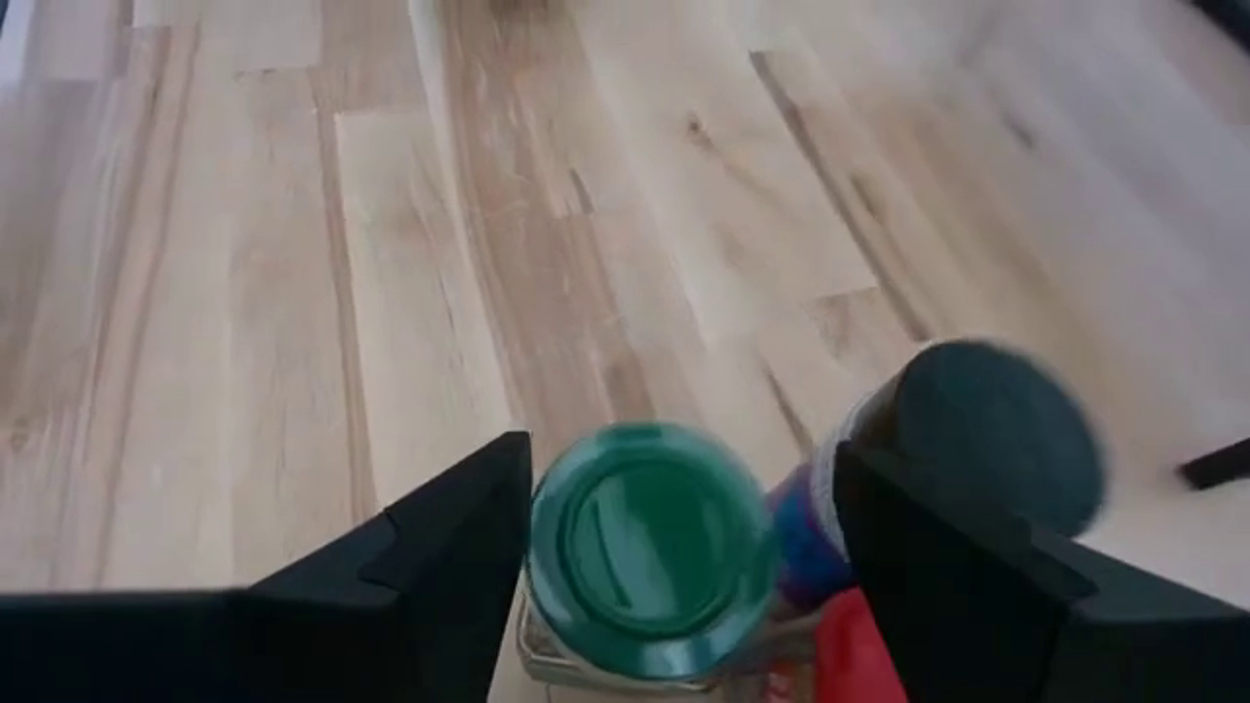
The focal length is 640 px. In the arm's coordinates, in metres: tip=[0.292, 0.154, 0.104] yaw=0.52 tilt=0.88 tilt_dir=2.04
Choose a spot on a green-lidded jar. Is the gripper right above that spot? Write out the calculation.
Green-lidded jar: at (655, 528)
Spot straight below the gripper: (680, 479)
Offset right in the picture ≈ -0.005 m
Offset up in the picture ≈ -0.009 m
Picture right, in the arm's axes = (cos(yaw), sin(yaw)) = (cos(0.52), sin(0.52)) = (0.868, 0.497)
Picture up, in the arm's axes = (-sin(yaw), cos(yaw)) = (-0.497, 0.868)
Move = offset right · picture right + offset up · picture up = -0.005 · (0.868, 0.497) + (-0.009) · (-0.497, 0.868) = (0.000, -0.010) m
Target = tip + move = (0.292, 0.154) + (0.000, -0.010) = (0.292, 0.144) m
Length of the move = √(0.000² + (-0.010)²) = 0.010 m
Lined up (within 0.02 m)? 0.010 < 0.02, so yes
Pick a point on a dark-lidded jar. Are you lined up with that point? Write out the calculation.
Dark-lidded jar: at (987, 434)
Spot straight below the gripper: (680, 479)
Offset right in the picture ≈ 0.062 m
Offset up in the picture ≈ 0.011 m
Picture right, in the arm's axes = (cos(yaw), sin(yaw)) = (cos(0.52), sin(0.52)) = (0.868, 0.497)
Picture up, in the arm's axes = (-sin(yaw), cos(yaw)) = (-0.497, 0.868)
Move = offset right · picture right + offset up · picture up = 0.062 · (0.868, 0.497) + 0.011 · (-0.497, 0.868) = (0.048, 0.040) m
Target = tip + move = (0.292, 0.154) + (0.048, 0.040) = (0.340, 0.194) m
Length of the move = √(0.048² + 0.040²) = 0.062 m
Lined up (within 0.02 m)? 0.062 ≥ 0.02, so no
